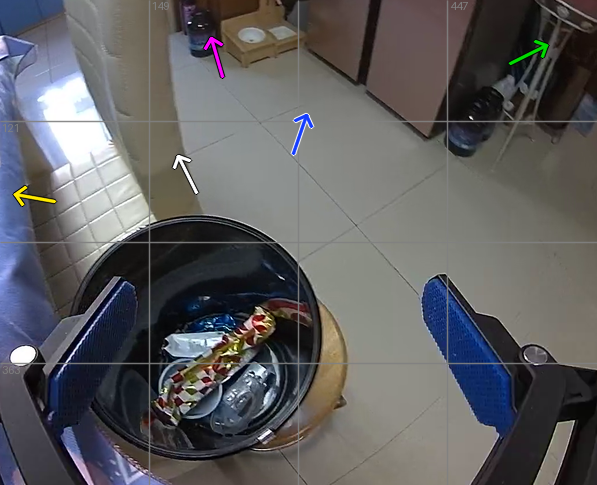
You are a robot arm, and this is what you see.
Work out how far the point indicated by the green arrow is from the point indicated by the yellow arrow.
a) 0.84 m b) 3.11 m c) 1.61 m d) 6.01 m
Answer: c
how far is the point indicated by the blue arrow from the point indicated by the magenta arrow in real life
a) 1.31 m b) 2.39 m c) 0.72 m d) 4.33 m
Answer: c
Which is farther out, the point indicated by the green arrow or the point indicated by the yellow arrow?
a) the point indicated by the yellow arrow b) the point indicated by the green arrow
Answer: b
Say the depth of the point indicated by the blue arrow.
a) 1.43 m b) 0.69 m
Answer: a
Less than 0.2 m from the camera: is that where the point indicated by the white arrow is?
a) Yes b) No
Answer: b
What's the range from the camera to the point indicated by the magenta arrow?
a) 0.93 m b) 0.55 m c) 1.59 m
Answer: c
